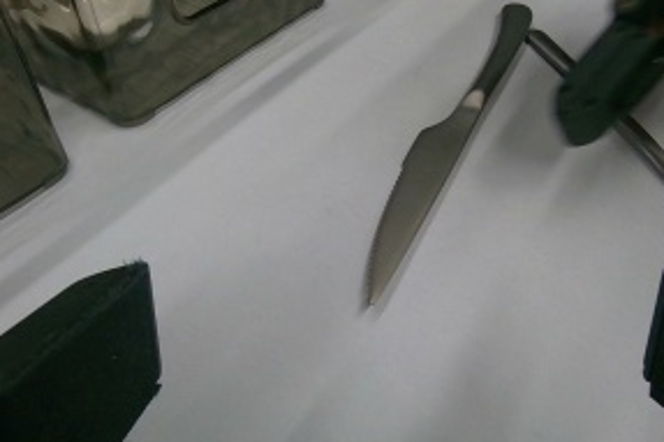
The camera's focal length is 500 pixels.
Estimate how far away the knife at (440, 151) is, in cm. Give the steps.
Physical size ≈ 2.0 cm
Edges: (418, 139), (458, 161)
Size in the image = sqrt((458 - 418)^2 + (161 - 139)^2) = 46 px
Distance from the camera = focal length * physical size / size in the image = 500 * 2.0 / 46 = 21.7 cm
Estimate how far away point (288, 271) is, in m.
0.171
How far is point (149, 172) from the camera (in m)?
0.194
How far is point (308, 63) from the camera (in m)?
0.248
